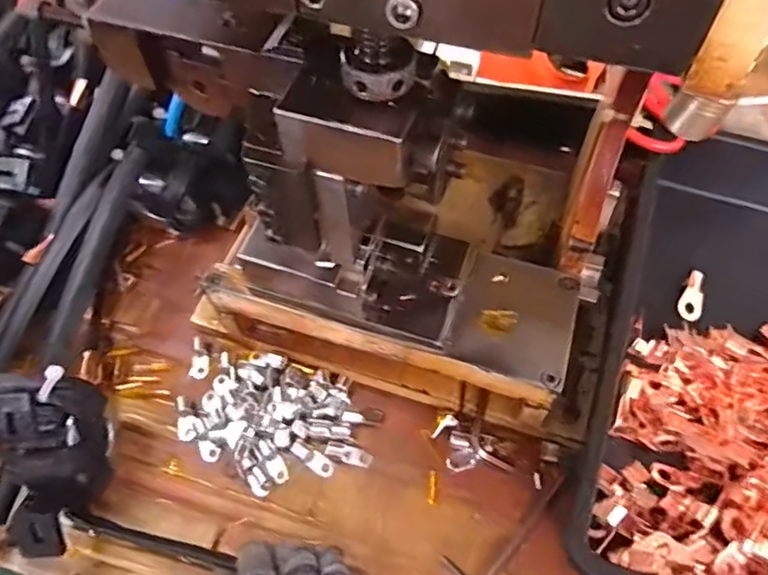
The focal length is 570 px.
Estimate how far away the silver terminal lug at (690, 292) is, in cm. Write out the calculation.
Opposite edges: (695, 269), (687, 321)
Actual size ≈ 4.2 cm
Size in the image = √((695 − 687)² + (321 − 269)²) = 53 px
Distance = focal length × actual size ÷ size in the image = 570 × 4.2 ÷ 53 = 45.2 cm
